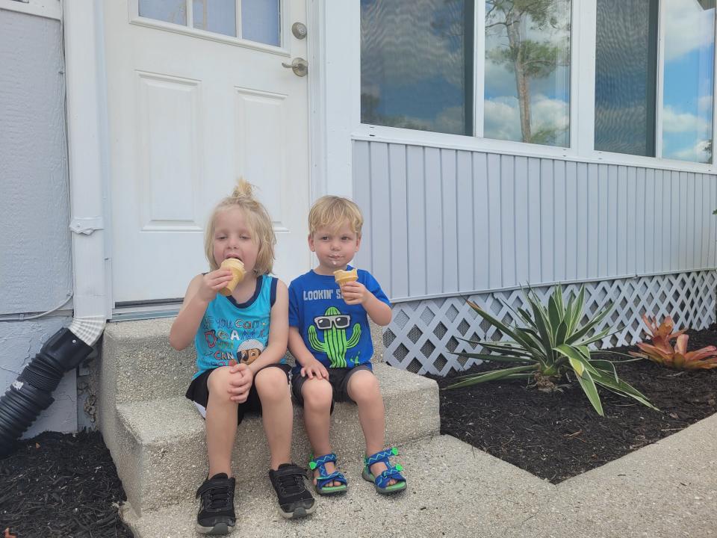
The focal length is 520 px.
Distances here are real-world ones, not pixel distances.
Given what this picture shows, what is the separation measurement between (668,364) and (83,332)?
358 cm

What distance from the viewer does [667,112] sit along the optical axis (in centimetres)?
533

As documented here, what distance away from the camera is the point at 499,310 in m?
4.01

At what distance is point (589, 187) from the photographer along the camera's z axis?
14.8ft

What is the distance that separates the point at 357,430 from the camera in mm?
2186

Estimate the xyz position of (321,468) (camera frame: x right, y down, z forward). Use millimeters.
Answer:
(-136, 734, 1924)

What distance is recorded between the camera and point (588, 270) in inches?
179

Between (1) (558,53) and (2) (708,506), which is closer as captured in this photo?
(2) (708,506)

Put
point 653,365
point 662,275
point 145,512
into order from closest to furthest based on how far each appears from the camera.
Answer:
point 145,512, point 653,365, point 662,275

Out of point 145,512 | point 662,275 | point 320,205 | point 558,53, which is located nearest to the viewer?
point 145,512

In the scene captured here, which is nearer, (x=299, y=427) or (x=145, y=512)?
(x=145, y=512)

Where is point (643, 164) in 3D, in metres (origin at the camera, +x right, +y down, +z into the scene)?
(2.69, -0.98, 4.95)

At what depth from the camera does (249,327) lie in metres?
1.95

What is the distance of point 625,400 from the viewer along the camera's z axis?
2900 millimetres

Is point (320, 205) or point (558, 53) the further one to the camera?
point (558, 53)

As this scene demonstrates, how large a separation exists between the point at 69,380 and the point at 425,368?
6.95 ft

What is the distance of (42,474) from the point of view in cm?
200

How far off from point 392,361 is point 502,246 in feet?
4.18

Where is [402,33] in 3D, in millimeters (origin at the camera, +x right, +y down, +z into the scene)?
(289, -1560, 3467)

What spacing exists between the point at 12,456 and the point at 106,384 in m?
0.43

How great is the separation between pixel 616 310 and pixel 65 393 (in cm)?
444

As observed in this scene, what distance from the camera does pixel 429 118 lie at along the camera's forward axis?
11.7 ft

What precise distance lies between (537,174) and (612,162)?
3.30ft
